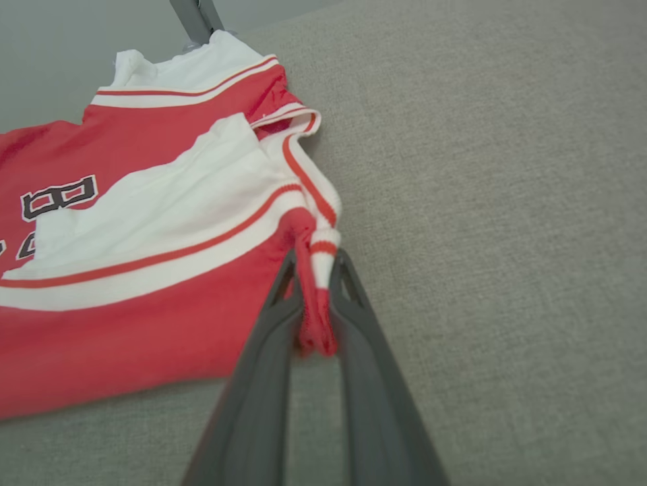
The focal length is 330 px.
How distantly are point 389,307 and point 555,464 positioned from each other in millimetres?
79

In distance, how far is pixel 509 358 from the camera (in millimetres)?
130

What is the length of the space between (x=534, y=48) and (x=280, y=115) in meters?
0.173

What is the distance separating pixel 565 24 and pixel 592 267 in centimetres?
18.7

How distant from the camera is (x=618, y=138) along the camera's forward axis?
0.549 ft

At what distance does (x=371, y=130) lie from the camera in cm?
19.8

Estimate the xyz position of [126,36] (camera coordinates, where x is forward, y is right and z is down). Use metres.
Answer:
(0.539, -0.334, -0.350)

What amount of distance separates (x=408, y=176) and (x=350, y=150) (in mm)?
39

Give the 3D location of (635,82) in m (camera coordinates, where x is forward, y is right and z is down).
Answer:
(0.184, 0.182, -0.094)

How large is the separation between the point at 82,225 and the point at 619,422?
27.1cm

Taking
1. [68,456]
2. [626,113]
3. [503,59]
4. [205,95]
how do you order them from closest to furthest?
[68,456], [626,113], [503,59], [205,95]

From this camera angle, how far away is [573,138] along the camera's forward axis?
6.75 inches

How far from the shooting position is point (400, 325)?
0.142 m

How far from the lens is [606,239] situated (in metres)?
0.144

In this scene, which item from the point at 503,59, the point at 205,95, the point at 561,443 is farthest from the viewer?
the point at 205,95

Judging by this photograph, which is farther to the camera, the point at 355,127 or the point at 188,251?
the point at 355,127

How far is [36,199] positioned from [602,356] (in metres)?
0.330

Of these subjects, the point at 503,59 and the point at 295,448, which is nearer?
the point at 295,448

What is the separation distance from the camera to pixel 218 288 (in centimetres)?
15.3

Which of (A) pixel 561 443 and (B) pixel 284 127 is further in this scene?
(B) pixel 284 127

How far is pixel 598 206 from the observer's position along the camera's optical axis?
15.2 cm

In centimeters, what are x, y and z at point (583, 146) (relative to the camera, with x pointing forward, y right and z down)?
(16.8, 13.5, -5.0)

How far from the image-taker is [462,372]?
0.130 metres
